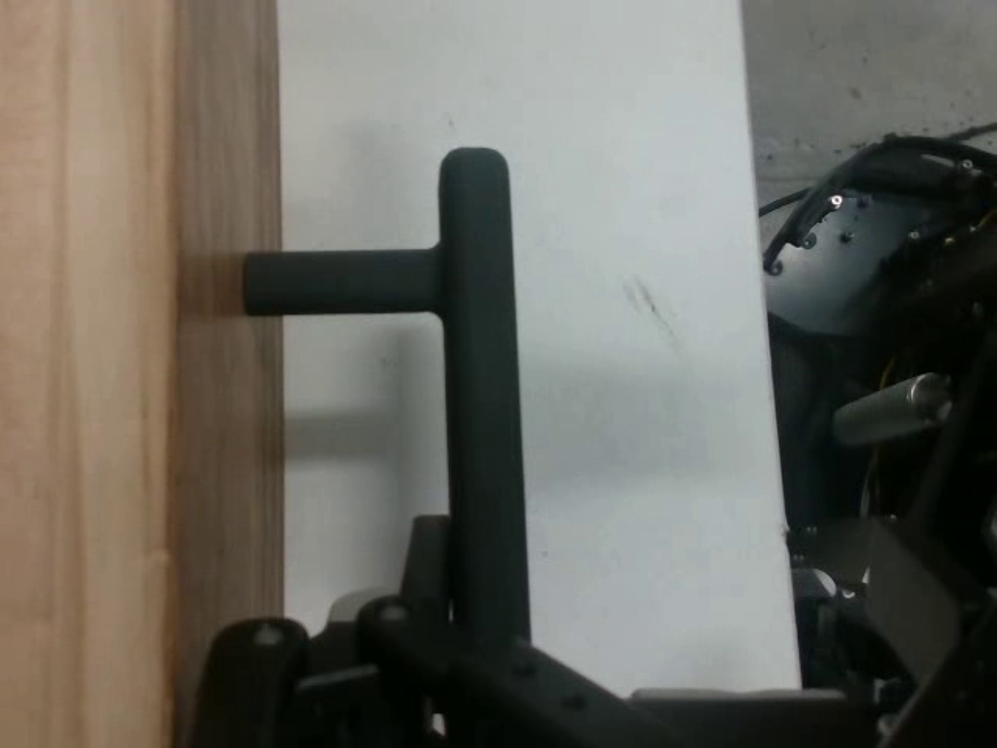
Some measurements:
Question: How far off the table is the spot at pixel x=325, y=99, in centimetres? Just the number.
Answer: 0.0

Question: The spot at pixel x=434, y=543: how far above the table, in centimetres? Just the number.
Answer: 10.0

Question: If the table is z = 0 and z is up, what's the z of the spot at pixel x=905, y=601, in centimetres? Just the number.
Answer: 11.1

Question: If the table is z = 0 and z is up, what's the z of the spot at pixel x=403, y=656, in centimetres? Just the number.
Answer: 14.4

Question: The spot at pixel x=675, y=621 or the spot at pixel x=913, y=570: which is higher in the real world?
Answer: spot at pixel x=913, y=570

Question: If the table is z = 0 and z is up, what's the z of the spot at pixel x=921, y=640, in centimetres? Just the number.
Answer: 11.6

